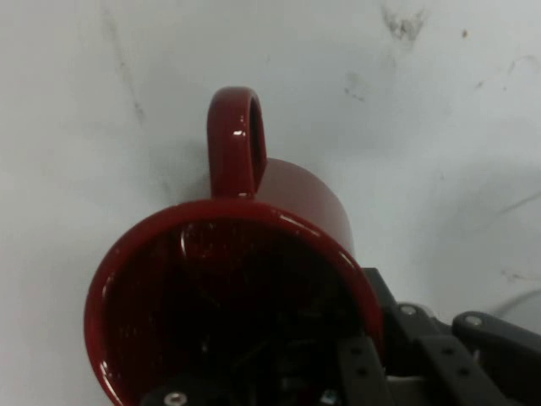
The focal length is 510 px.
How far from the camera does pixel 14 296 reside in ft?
1.086

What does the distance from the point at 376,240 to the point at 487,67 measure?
10.3 cm

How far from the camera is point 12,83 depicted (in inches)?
11.86

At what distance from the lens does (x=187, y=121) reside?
0.287 m

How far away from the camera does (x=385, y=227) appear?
0.279 metres

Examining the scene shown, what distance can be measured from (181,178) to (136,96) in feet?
0.170

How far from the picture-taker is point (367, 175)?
27.5 cm

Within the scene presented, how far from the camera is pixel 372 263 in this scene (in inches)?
11.11

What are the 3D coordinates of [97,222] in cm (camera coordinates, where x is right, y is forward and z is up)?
(-10.5, 31.0, -1.2)

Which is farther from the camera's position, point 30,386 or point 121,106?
point 30,386

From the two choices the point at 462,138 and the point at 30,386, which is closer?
the point at 462,138

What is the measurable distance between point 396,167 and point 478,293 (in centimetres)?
8.0

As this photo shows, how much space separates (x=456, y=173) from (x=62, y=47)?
0.225 m

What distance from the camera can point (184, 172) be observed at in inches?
11.50

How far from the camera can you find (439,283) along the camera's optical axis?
278 millimetres

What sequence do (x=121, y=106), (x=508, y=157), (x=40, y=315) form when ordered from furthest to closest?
(x=40, y=315) > (x=121, y=106) > (x=508, y=157)

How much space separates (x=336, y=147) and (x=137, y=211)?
0.123 metres

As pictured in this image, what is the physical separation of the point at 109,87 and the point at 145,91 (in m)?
0.022

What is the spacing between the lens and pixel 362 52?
261mm

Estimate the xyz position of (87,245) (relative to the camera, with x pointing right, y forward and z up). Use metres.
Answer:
(-0.112, 0.314, -0.027)

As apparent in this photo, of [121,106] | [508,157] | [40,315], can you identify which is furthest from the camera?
[40,315]

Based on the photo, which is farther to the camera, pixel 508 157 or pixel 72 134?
pixel 72 134

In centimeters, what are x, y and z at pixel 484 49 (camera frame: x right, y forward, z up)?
(10.3, 24.9, 7.4)
